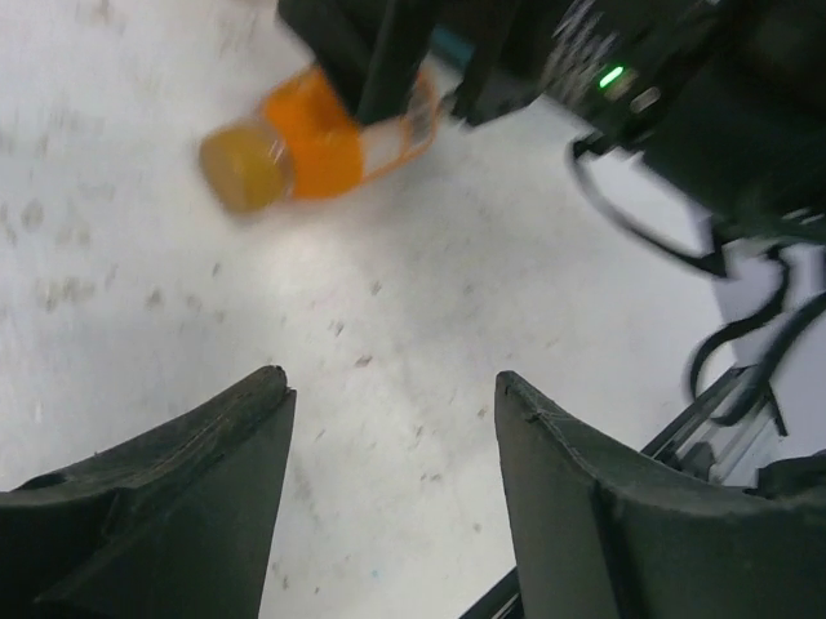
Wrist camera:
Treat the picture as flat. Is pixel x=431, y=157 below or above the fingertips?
Pixel x=431, y=157 appears above the fingertips in the picture.

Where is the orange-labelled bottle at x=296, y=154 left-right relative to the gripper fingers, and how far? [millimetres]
48 mm left to line up with the orange-labelled bottle at x=296, y=154.

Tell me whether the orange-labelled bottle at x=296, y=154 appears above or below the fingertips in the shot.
The orange-labelled bottle at x=296, y=154 appears above the fingertips in the shot.

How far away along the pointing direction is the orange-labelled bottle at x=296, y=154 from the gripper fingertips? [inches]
5 in along the approach axis.

